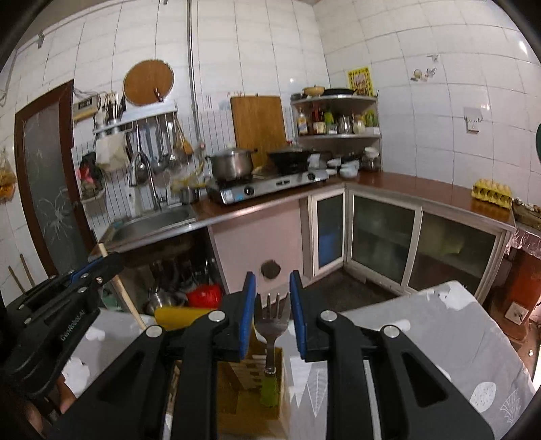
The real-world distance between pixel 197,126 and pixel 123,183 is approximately 64.3 centimeters.
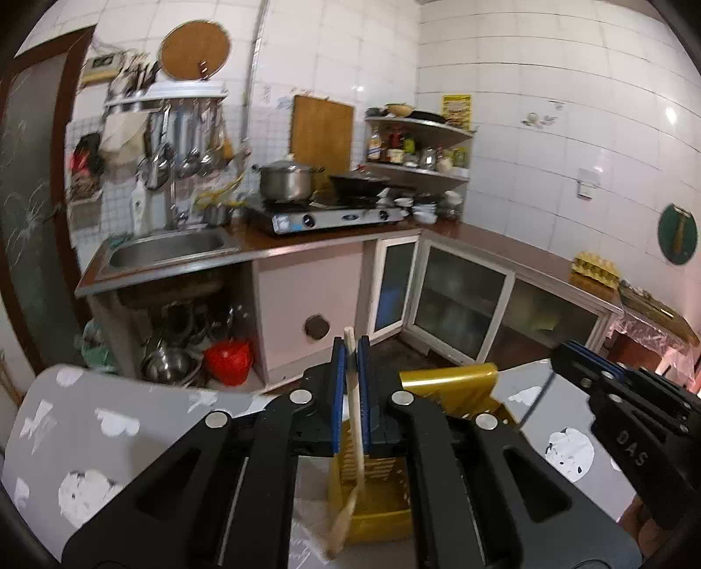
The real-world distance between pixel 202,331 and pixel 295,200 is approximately 82.7 centimeters.
